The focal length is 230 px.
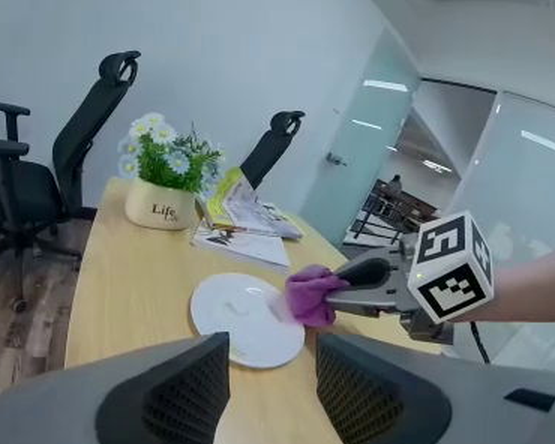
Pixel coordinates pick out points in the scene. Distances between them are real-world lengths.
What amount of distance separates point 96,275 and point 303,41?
6.324 ft

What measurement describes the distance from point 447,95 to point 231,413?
3322mm

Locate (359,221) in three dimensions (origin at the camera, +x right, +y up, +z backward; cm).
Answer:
(122.5, 1.2, -331.4)

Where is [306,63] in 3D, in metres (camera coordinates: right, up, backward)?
(0.230, 1.228, -1.557)

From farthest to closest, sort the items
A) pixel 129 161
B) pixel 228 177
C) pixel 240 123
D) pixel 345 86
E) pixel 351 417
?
pixel 345 86, pixel 240 123, pixel 228 177, pixel 129 161, pixel 351 417

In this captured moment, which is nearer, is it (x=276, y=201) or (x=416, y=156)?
(x=276, y=201)

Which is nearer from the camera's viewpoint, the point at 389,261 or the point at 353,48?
the point at 389,261

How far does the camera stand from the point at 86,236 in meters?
1.217

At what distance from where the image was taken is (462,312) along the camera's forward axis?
181 mm

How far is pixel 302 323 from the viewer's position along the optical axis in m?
0.303

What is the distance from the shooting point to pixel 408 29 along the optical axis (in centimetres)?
179.0

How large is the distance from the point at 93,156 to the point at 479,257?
1744 mm

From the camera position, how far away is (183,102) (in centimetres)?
131.1

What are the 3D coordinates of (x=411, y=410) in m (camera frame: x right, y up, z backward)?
(0.040, -0.056, -0.050)

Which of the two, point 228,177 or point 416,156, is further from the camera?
point 416,156

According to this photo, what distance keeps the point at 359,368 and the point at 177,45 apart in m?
1.668

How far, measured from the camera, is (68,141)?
765 millimetres

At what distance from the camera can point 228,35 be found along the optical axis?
121.9 cm

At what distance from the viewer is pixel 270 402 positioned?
0.631ft

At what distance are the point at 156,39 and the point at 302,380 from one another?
66.22 inches

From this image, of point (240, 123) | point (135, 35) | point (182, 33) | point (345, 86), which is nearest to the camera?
point (135, 35)

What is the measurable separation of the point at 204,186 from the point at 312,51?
1764mm

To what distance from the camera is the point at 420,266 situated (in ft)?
0.650
